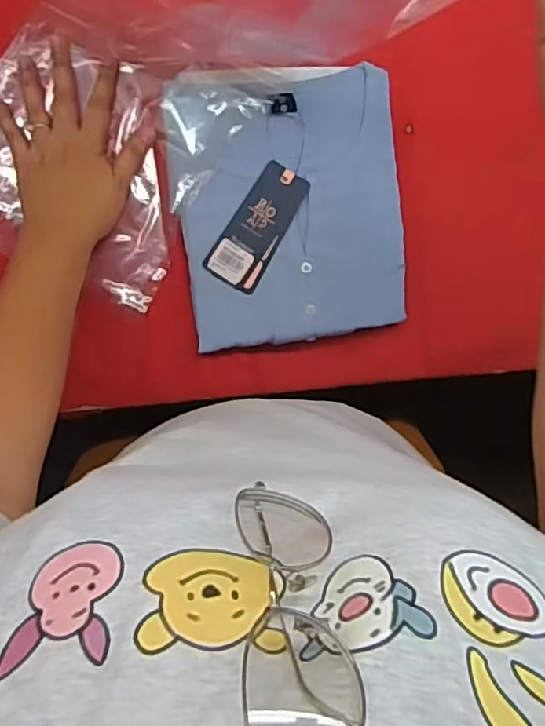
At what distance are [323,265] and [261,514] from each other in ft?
1.052

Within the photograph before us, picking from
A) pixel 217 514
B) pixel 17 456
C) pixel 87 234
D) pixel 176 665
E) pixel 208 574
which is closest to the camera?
pixel 176 665

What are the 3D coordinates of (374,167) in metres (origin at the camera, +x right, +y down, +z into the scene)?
(0.097, -0.187, 0.557)

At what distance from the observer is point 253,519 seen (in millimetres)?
289

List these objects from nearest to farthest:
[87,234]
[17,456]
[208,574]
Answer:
[208,574]
[17,456]
[87,234]

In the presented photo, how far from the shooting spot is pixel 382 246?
56.5 centimetres

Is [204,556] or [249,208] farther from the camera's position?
[249,208]

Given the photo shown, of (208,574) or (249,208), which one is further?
(249,208)

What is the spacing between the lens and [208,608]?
0.814 ft

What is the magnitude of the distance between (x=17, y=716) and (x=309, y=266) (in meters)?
0.427

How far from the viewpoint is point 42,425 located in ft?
1.379

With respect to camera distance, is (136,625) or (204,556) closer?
(136,625)

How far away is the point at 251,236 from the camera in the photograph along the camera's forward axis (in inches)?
22.03

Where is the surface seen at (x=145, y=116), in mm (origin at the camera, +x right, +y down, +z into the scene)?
(-122, -238, 558)

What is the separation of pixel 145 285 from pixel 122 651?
0.398m

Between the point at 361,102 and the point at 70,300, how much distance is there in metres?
0.330

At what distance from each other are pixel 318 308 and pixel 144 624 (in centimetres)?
37.9

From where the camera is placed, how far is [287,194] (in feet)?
1.820

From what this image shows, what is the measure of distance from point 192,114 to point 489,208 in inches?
11.88

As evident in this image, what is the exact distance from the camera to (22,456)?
0.395 meters

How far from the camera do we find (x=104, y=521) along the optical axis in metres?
0.272

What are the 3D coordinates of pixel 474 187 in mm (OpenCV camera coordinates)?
(199, -173, 580)

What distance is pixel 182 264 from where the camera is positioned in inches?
22.52
